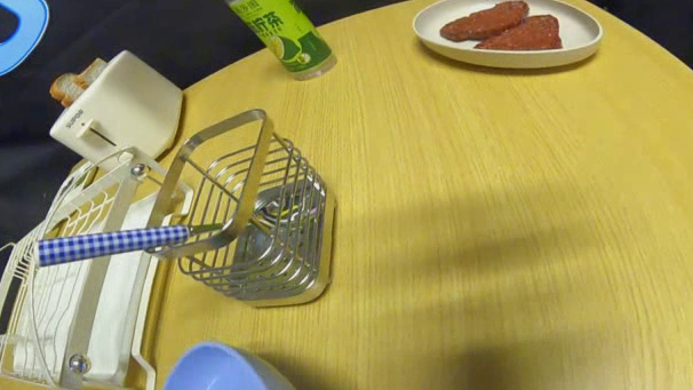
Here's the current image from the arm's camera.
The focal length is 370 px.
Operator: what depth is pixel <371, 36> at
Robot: 0.470 m
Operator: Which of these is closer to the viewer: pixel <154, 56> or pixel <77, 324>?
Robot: pixel <77, 324>
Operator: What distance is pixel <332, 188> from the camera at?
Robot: 0.297 m
